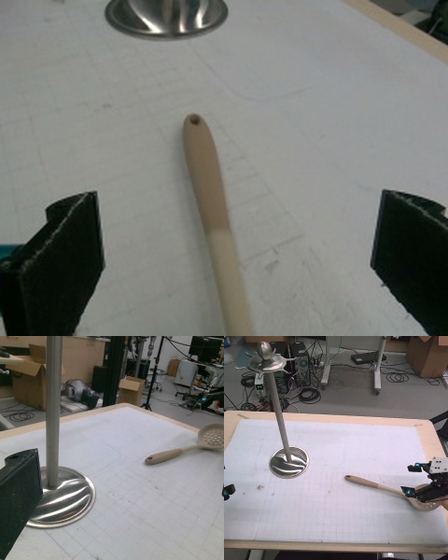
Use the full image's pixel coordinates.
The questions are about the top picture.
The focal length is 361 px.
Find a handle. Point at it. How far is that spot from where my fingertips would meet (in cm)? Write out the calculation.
Where the fingertips would meet: at (228, 219), depth ≈ 11.2 cm
Handle: at (214, 199), depth ≈ 23.9 cm
Forward = object depth - fingertip depth = 23.9 - 11.2 = 12.7 cm
Right of the fingertips ≈ 0.1 cm
Down from the fingertips ≈ -0.6 cm
Straight-line distance = √(forward² + right² + down²) = √(12.7² + 0.1² + (-0.6)²) = 12.7 cm
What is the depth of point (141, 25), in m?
0.402
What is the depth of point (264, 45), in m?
0.386
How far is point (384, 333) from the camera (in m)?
0.194
